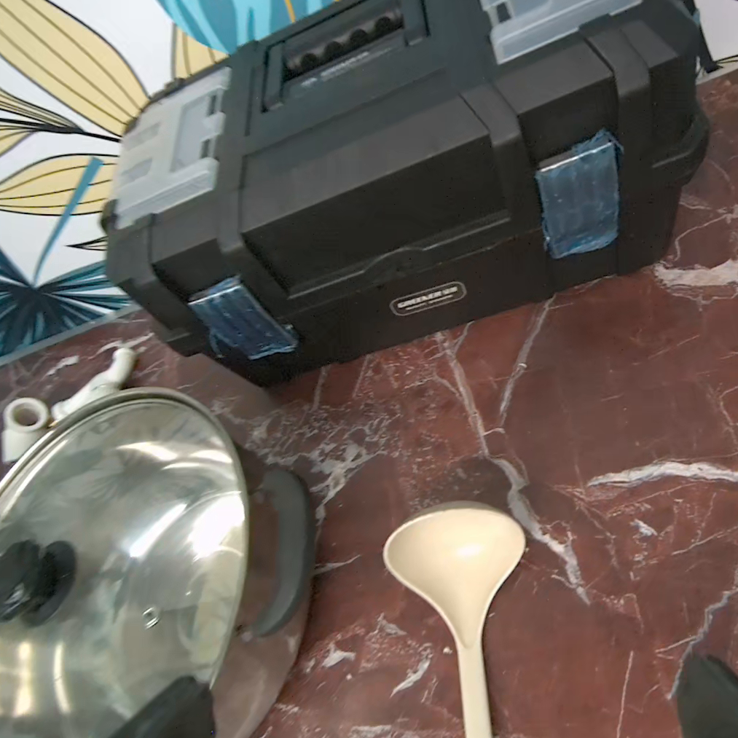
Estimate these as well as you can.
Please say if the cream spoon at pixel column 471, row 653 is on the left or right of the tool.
Right.
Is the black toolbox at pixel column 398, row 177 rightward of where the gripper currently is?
No.
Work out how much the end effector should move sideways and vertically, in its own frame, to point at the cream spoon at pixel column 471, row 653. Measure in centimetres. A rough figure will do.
Right by 2 cm and down by 19 cm.
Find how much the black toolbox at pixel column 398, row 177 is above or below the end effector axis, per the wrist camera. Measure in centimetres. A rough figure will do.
Up by 7 cm.
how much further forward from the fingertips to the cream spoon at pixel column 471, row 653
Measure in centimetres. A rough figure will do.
Approximately 16 cm.
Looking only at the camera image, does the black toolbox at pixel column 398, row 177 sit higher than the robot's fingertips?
Yes.
